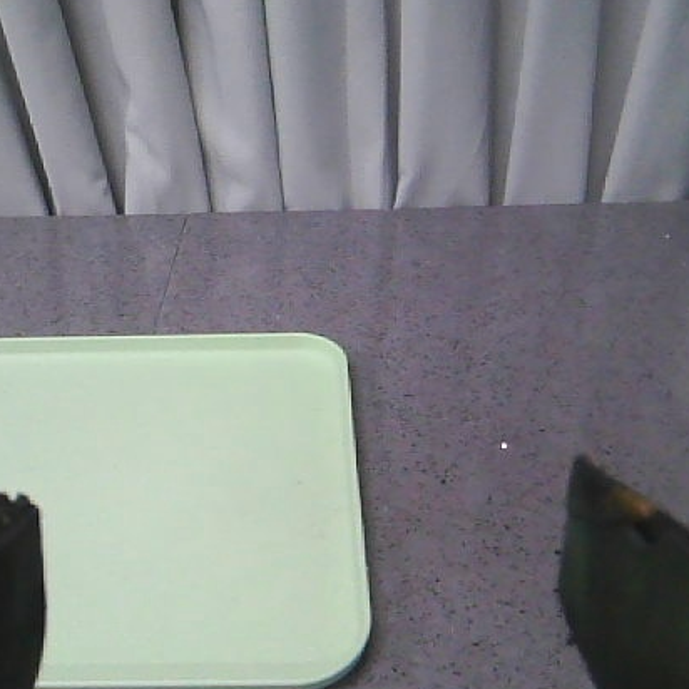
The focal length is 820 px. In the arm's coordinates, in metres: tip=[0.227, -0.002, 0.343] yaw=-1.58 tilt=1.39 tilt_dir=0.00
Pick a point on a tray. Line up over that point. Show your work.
Tray: at (186, 464)
Spot straight below the gripper: below the picture
Gap right in the picture ≈ -0.074 m
Gap up in the picture ≈ 0.277 m
Picture right, in the arm's axes = (cos(yaw), sin(yaw)) = (cos(-1.58), sin(-1.58)) = (-0.009, -1.000)
Picture up, in the arm's axes = (-sin(yaw), cos(yaw)) = (1.000, -0.009)
Move = gap right × picture right + gap up × picture up = -0.074 × (-0.009, -1.000) + 0.277 × (1.000, -0.009) = (0.278, 0.072) m
Goal = tip + move = (0.227, -0.002) + (0.278, 0.072) = (0.505, 0.070) m
Length of the move = √(0.278² + 0.072²) = 0.287 m
Lined up already (within 0.02 m)? 0.287 ≥ 0.02, so no
